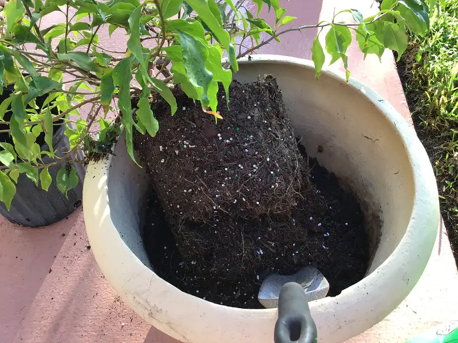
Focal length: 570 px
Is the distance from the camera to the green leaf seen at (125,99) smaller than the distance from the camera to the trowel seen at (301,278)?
Yes
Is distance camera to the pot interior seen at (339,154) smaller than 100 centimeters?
Yes
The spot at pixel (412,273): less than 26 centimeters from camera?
No
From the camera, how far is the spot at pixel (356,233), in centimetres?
79.7 centimeters
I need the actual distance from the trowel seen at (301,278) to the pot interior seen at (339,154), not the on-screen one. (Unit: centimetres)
19.3 centimeters
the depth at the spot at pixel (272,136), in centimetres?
71.7 centimeters
